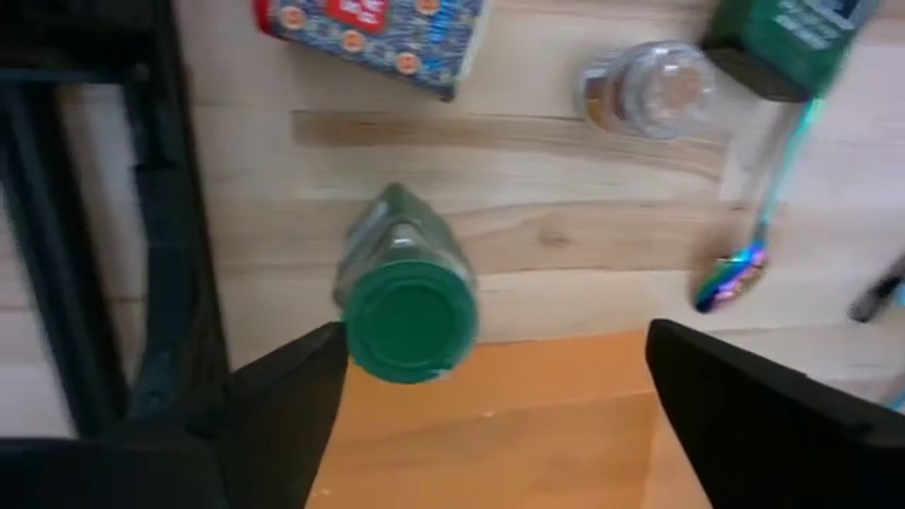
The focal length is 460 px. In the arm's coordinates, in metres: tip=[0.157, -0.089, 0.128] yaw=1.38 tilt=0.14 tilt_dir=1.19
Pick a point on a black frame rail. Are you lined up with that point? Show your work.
Black frame rail: at (64, 212)
Going straight down, the gripper lands at: (471, 272)
Error right in the picture ≈ -0.167 m
Error up in the picture ≈ 0.006 m
Picture right, in the arm's axes = (cos(yaw), sin(yaw)) = (cos(1.38), sin(1.38)) = (0.190, 0.982)
Picture up, in the arm's axes = (-sin(yaw), cos(yaw)) = (-0.982, 0.190)
Move = error right · picture right + error up · picture up = -0.167 · (0.190, 0.982) + 0.006 · (-0.982, 0.190) = (-0.038, -0.163) m
Goal = tip + move = (0.157, -0.089) + (-0.038, -0.163) = (0.119, -0.252) m
Length of the move = √((-0.038)² + (-0.163)²) = 0.167 m
Lined up (within 0.02 m)? 0.167 ≥ 0.02, so no
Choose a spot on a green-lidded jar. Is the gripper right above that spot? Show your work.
Green-lidded jar: at (406, 318)
Going straight down, the gripper lands at: (471, 272)
Error right in the picture ≈ -0.021 m
Error up in the picture ≈ -0.010 m
Picture right, in the arm's axes = (cos(yaw), sin(yaw)) = (cos(1.38), sin(1.38)) = (0.190, 0.982)
Picture up, in the arm's axes = (-sin(yaw), cos(yaw)) = (-0.982, 0.190)
Move = error right · picture right + error up · picture up = -0.021 · (0.190, 0.982) + (-0.010) · (-0.982, 0.190) = (0.006, -0.023) m
Goal = tip + move = (0.157, -0.089) + (0.006, -0.023) = (0.163, -0.112) m
Length of the move = √(0.006² + (-0.023)²) = 0.024 m
Lined up (within 0.02 m)? 0.024 ≥ 0.02, so no
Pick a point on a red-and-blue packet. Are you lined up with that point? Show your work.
Red-and-blue packet: at (375, 36)
Going straight down, the gripper lands at: (471, 272)
Error right in the picture ≈ -0.027 m
Error up in the picture ≈ 0.073 m
Picture right, in the arm's axes = (cos(yaw), sin(yaw)) = (cos(1.38), sin(1.38)) = (0.190, 0.982)
Picture up, in the arm's axes = (-sin(yaw), cos(yaw)) = (-0.982, 0.190)
Move = error right · picture right + error up · picture up = -0.027 · (0.190, 0.982) + 0.073 · (-0.982, 0.190) = (-0.077, -0.013) m
Goal = tip + move = (0.157, -0.089) + (-0.077, -0.013) = (0.080, -0.102) m
Length of the move = √((-0.077)² + (-0.013)²) = 0.078 m
Lined up (within 0.02 m)? 0.078 ≥ 0.02, so no
